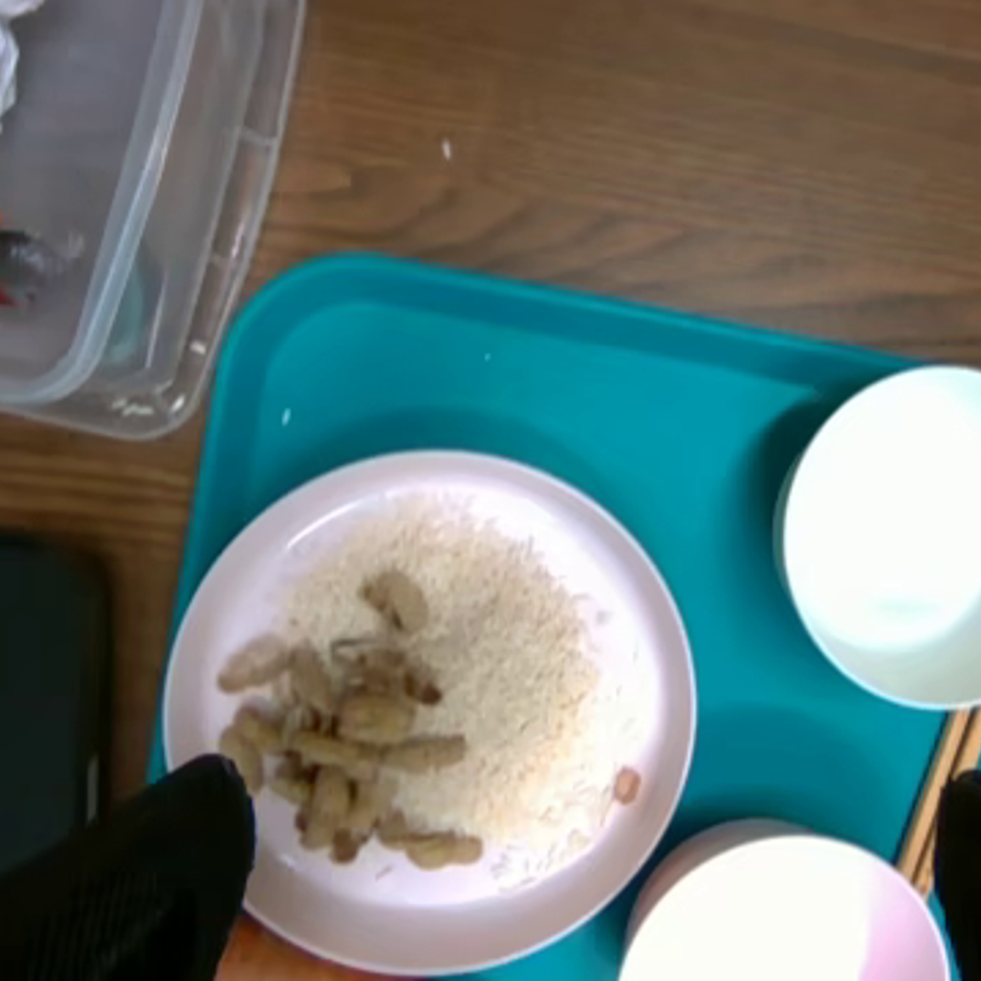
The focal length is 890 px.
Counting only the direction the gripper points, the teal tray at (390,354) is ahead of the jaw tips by twenty-five centimetres.
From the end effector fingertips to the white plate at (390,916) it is twenty-seven centimetres.
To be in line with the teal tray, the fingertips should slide eight centimetres to the left.
